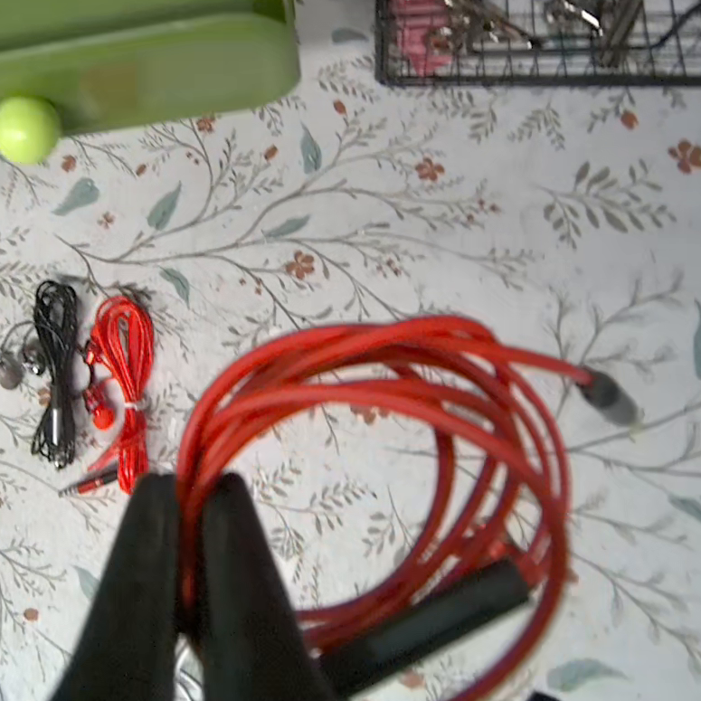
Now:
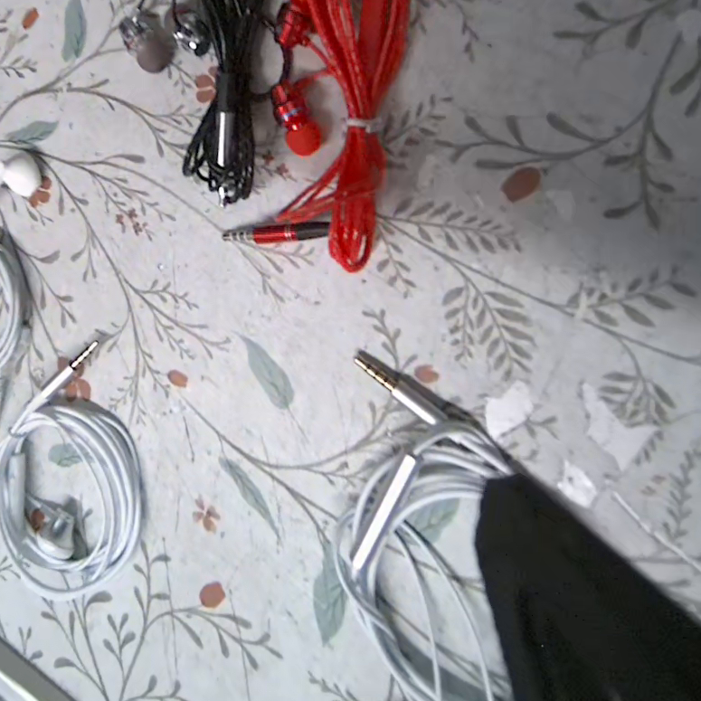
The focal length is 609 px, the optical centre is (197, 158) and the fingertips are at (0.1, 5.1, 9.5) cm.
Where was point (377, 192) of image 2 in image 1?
[145, 444]
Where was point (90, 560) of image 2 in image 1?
out of view
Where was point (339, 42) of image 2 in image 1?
[117, 360]
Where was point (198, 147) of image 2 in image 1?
[40, 435]
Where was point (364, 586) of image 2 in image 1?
out of view
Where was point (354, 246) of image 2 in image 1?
[133, 479]
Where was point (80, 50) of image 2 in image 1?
out of view
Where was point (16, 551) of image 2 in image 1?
out of view
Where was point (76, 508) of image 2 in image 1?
out of view
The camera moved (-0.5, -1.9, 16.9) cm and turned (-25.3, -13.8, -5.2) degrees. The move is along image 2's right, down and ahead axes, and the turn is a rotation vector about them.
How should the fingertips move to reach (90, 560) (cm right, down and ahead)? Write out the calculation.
Same point in image 1: out of view, so can't triangulate
Depth ≈ 23.3 cm
Right of the camera ≈ -4.1 cm
Down from the camera ≈ 14.3 cm
Offset = (right, down, depth) - fingertips = (-4.1, 14.3, 23.3) - (0.1, 5.1, 9.5) = (-4.2, 9.2, 13.8) cm
Would the fingertips close on that exact spot? no
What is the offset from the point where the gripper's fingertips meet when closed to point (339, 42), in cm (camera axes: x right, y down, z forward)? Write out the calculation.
Same point in image 1: (117, 360)
Lens distortion: small
Corrected for the turn = (117, 360) rotated by (25.3, 13.8, 5.2) degrees = (262, 82)
Disparity in x = 262 - 339 = -77 px
Pixels from centre = 262 - 197 = 65 px
Depth = (focal length * move right - pixels from centre * move ahead) / disparity = (609 * (-0.5) - 65 * 16.9) / (-77) = (-304.5 - 1098.5) / (-77) = -1403 / (-77) = 18.2 cm
Right of the camera ≈ 4.2 cm
Down from the camera ≈ -3.2 cm
Offset = (right, down, depth) - fingertips = (4.2, -3.2, 18.2) - (0.1, 5.1, 9.5) = (4.1, -8.3, 8.7) cm
Would the fingertips close on that exact spot? no
